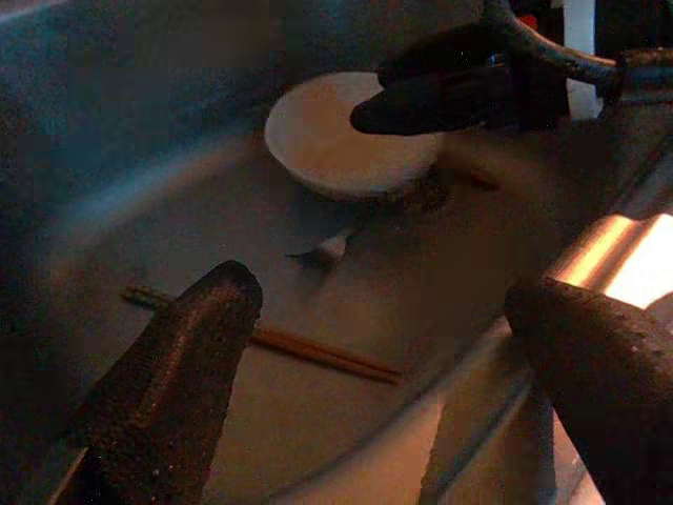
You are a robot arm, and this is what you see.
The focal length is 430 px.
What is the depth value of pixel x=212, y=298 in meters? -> approx. 0.083 m
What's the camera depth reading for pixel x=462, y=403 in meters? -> approx. 0.099 m
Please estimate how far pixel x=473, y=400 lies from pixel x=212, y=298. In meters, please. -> approx. 0.063 m
